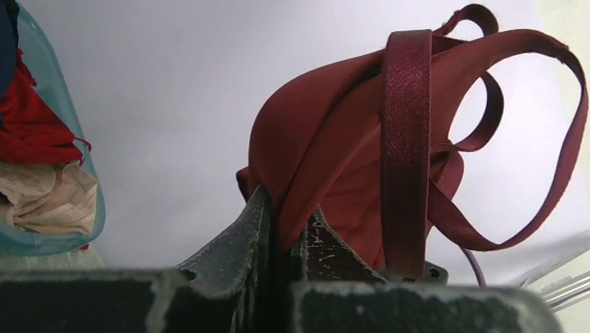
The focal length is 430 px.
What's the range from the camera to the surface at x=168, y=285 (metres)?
0.035 metres
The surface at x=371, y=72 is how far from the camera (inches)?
5.1 inches
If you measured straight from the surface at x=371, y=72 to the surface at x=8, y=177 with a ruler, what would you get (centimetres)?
52.8 centimetres
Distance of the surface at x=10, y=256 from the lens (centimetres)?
52.3 centimetres
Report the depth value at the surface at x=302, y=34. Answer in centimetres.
69.0 centimetres
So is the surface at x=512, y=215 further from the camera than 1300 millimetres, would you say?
no
